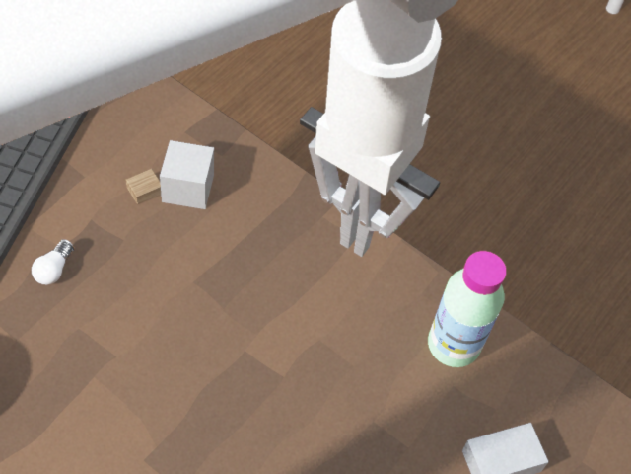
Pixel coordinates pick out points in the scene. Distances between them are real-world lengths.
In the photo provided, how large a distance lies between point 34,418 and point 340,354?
0.247m

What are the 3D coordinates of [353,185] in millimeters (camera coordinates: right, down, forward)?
(24, -32, 642)

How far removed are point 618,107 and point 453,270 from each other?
538mm

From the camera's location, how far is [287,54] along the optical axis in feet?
6.838

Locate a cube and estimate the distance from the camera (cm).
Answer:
(187, 175), 88.7 cm

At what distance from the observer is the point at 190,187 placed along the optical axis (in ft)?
2.923

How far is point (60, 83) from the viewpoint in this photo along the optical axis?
33.4 centimetres

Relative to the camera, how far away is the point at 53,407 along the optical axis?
806mm

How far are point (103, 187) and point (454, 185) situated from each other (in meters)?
1.116

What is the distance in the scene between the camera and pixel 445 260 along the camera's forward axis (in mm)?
1850

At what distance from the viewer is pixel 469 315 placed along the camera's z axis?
0.781m

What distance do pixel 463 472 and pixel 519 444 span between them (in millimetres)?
48

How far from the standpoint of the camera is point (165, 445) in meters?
0.796

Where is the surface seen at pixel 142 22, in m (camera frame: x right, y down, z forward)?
(-0.059, -0.073, 0.351)

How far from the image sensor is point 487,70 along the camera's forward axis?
82.80 inches

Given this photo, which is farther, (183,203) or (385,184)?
(183,203)

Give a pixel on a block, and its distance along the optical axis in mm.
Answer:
(144, 186), 908 mm

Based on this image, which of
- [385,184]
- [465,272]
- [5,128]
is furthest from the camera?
[465,272]

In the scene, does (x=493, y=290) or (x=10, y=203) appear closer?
(x=493, y=290)
